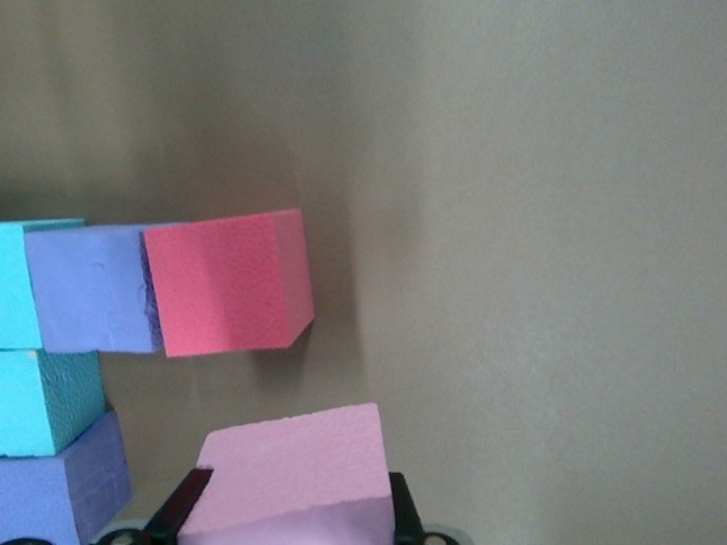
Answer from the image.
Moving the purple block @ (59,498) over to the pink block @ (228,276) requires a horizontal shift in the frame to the right.
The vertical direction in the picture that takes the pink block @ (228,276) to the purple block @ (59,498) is down.
